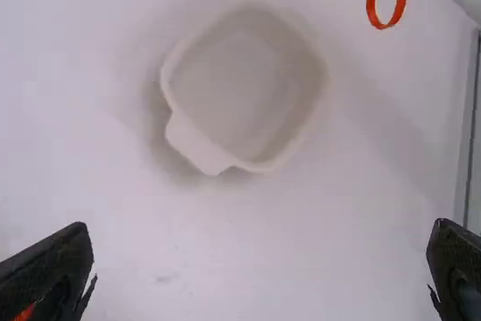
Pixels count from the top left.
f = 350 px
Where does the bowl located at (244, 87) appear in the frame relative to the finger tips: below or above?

above

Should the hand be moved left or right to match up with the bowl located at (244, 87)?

left

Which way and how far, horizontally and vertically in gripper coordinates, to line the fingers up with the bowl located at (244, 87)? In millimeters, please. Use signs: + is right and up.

[-17, -69]

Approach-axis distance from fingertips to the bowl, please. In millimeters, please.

283

